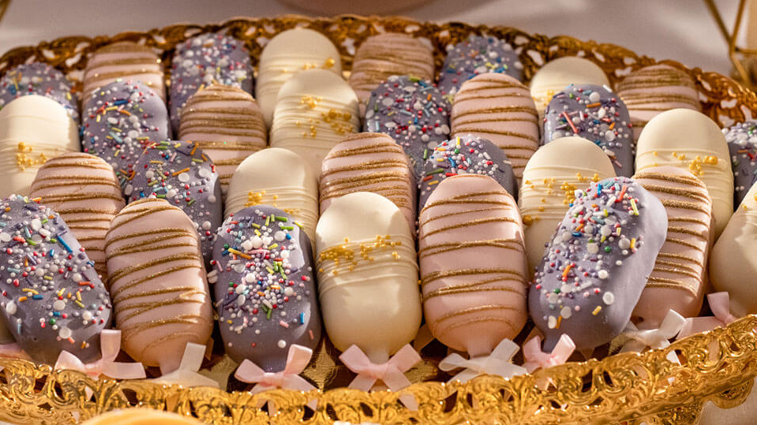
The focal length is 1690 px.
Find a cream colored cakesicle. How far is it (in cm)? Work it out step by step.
Pixel: (369, 276)
Opposite edges: (357, 192), (379, 362)
Size in the image = √((379 - 357)² + (362 - 192)²) = 171 px
Real size ≈ 6.6 cm
Distance from the camera = focal length × real size / size in the image = 1690 × 6.6 / 171 = 65.2 cm
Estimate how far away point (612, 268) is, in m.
0.63
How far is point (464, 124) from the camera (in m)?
0.73
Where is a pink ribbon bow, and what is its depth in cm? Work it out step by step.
Pixel: (485, 363)
Opposite edges: (442, 370), (519, 350)
Size in the image = √((519 - 442)² + (370 - 350)²) = 80 px
Real size ≈ 3.0 cm
Distance from the camera = focal length × real size / size in the image = 1690 × 3.0 / 80 = 63.4 cm
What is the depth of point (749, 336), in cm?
62.1
